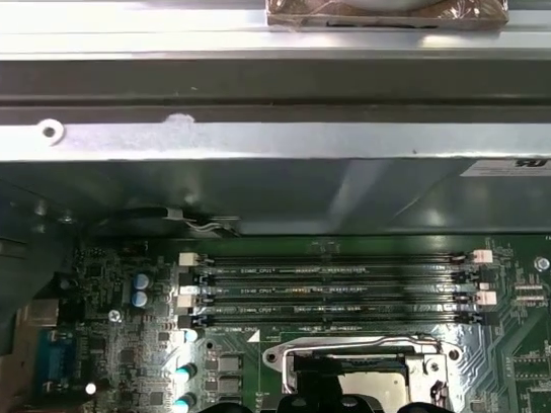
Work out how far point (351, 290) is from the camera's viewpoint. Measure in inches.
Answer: 8.3
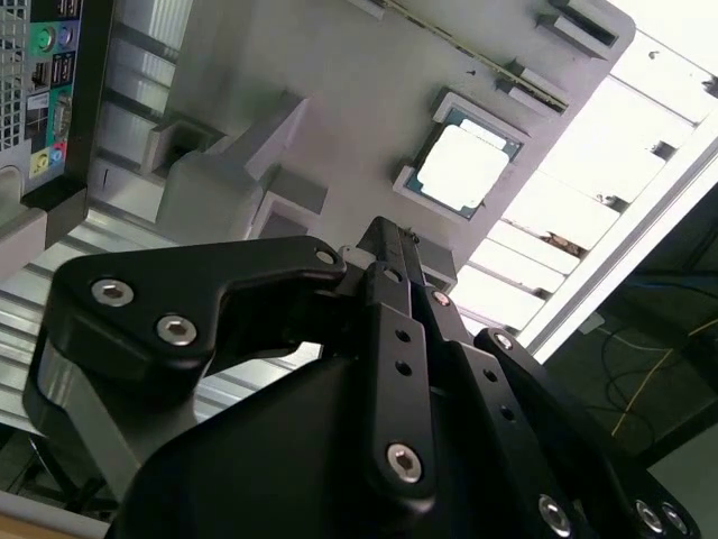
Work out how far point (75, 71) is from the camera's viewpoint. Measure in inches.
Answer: 9.7
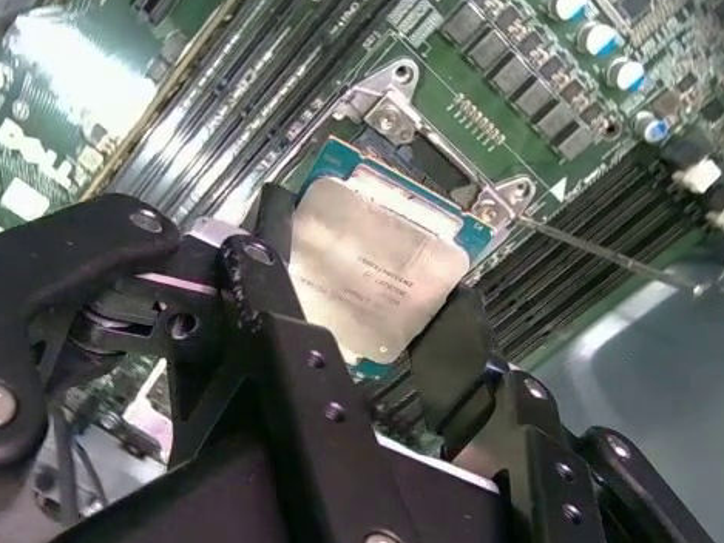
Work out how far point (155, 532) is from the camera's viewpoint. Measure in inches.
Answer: 2.3
